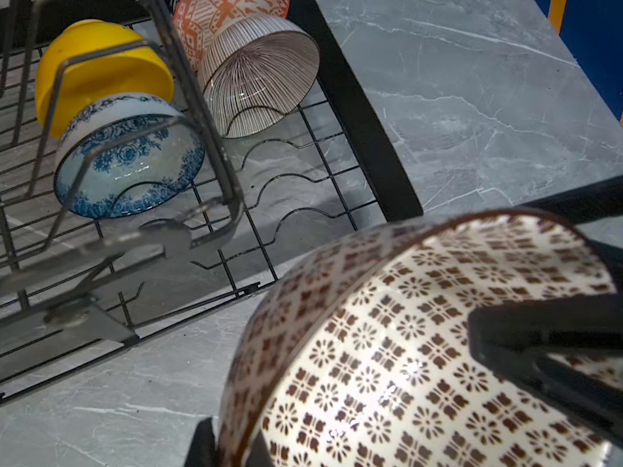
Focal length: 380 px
Q: Depth reading at the spot at pixel (99, 451) in millimeters?
A: 282 mm
Q: Find the real distance, not the image one, between the spot at pixel (397, 230) and the spot at pixel (99, 451). (Unit: millimeters)
A: 313 mm
Q: Taking 200 mm as the threshold, is the spot at pixel (96, 218) beyond it from the camera? Answer yes or no.
A: Yes
Q: Seen from the camera, which is farther off, the spot at pixel (250, 59) or the spot at pixel (255, 339)?
A: The spot at pixel (250, 59)
Q: What's the depth of the spot at pixel (224, 312) in this frame in millimeters?
A: 341 mm
Q: Camera distance of the spot at pixel (620, 361) in millimeters?
A: 130 mm
Q: Distance from the spot at pixel (620, 361) to the spot at pixel (96, 218) in millimeters?
A: 318 mm
Q: Quick one: depth of the spot at pixel (397, 230) in millimeters?
A: 93 mm
